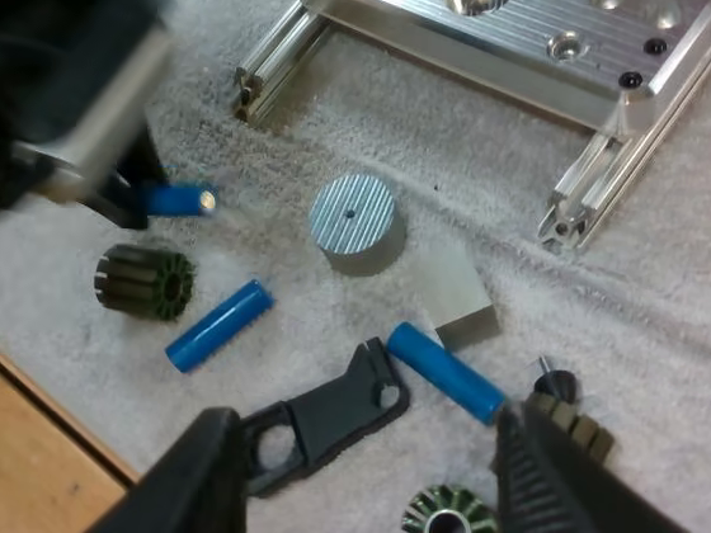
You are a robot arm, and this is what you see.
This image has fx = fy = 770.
Counting pixel rows from the top of the image, which of the dark bracket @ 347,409 or the blue cylinder @ 250,301 has the lower row index?
the blue cylinder
Looking from the bottom of the picture upward, is the blue cylinder @ 250,301 seen earlier than the dark bracket?
no
